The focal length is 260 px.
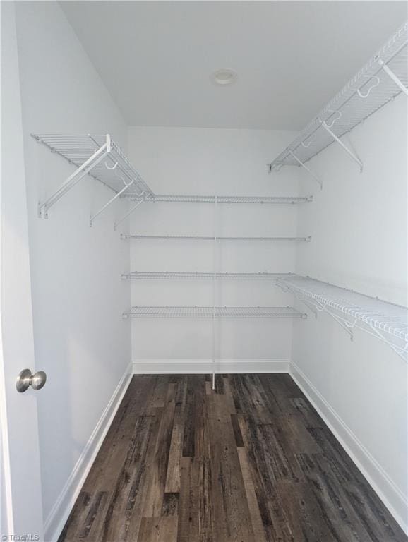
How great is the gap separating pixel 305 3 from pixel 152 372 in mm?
2979

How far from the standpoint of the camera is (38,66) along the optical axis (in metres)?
1.12

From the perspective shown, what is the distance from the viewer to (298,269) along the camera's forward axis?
2.68m

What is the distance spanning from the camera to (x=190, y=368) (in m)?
2.80

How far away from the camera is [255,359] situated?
283 centimetres

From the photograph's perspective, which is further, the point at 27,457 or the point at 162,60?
the point at 162,60

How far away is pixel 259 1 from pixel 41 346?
1841 mm

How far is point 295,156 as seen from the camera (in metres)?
2.24

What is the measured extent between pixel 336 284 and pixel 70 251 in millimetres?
1837

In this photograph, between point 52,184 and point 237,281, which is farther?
point 237,281

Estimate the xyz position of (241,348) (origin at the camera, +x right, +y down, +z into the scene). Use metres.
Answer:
(0.39, 0.82, 2.81)

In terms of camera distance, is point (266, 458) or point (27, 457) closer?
point (27, 457)

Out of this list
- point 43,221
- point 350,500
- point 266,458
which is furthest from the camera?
point 266,458

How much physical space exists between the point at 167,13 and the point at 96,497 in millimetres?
2529

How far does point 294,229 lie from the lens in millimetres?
2725

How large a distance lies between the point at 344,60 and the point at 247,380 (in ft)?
8.74

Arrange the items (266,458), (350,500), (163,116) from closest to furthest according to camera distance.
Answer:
1. (350,500)
2. (266,458)
3. (163,116)

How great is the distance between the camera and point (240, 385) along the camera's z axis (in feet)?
8.50

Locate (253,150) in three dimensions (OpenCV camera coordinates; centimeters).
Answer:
(48, -119, 261)

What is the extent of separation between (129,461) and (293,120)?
295cm

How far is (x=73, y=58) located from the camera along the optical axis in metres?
1.42

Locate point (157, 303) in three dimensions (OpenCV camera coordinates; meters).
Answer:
(-0.48, 0.33, 2.72)

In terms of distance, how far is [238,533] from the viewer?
1.28 metres
